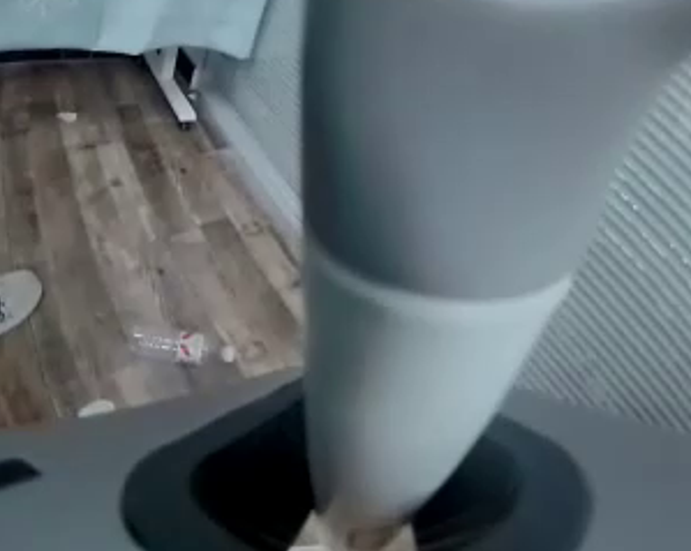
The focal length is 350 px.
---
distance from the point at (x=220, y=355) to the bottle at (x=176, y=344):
104 millimetres
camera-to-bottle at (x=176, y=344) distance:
792 millimetres
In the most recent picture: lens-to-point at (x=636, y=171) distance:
457 millimetres
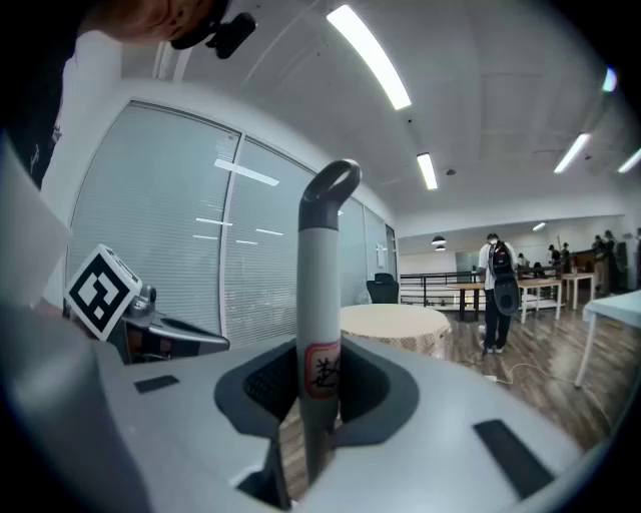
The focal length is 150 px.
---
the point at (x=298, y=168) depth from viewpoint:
1548 millimetres
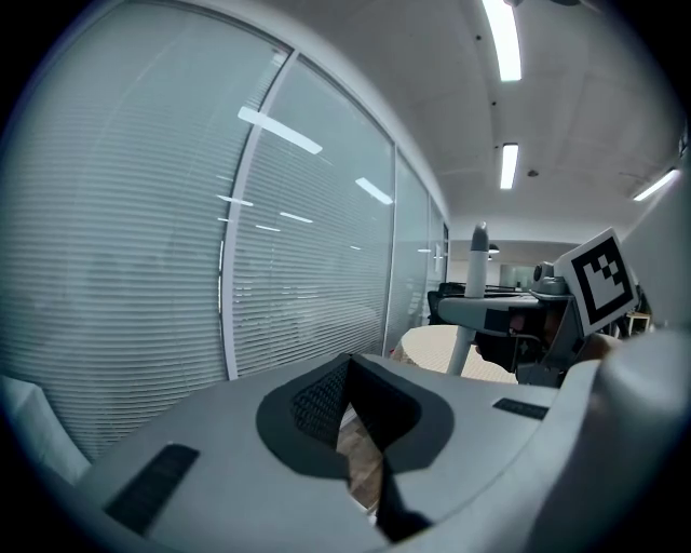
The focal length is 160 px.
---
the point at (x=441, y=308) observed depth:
166 millimetres
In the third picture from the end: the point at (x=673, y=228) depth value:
446 millimetres
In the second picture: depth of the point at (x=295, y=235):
1460 millimetres
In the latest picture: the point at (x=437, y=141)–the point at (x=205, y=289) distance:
3355 millimetres
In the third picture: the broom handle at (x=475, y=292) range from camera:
152 millimetres
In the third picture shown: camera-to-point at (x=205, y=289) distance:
421 millimetres
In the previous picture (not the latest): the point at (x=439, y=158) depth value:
2427 millimetres
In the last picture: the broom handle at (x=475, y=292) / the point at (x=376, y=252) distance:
968 millimetres
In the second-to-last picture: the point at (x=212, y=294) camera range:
892 millimetres
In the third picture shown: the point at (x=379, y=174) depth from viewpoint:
1080 millimetres
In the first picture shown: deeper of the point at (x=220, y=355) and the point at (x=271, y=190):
The point at (x=271, y=190)
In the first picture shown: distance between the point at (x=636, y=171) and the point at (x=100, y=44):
1260 millimetres
